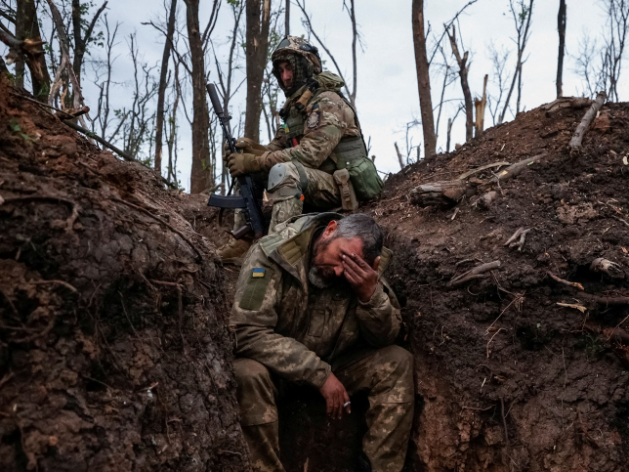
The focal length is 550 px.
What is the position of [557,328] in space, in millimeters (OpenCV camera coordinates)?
(1415, 541, 3174)

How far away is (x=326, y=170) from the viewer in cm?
550

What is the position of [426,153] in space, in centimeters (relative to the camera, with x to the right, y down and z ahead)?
(173, -127, 844)

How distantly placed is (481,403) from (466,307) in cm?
60

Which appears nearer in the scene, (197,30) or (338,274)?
(338,274)

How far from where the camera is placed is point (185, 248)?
102 inches

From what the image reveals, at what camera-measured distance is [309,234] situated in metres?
3.27

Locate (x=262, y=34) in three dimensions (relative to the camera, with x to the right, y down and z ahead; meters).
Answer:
(-0.85, -3.27, 8.95)

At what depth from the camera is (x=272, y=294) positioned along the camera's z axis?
3038 mm

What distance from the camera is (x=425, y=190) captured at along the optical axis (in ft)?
15.2

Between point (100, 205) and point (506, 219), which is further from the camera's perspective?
point (506, 219)

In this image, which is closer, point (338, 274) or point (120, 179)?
point (120, 179)

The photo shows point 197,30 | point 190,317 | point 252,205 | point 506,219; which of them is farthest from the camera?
point 197,30

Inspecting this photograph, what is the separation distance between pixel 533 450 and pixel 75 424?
234 centimetres

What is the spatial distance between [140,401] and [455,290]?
7.05 ft

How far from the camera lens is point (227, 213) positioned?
6.53m

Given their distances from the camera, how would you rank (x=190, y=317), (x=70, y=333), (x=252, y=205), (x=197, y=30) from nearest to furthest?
(x=70, y=333), (x=190, y=317), (x=252, y=205), (x=197, y=30)

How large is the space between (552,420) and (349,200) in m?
2.95

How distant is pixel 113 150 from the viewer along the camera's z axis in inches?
127

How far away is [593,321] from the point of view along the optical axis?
315 cm

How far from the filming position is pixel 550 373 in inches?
122

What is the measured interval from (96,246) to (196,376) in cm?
74

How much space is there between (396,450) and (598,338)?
4.32 feet
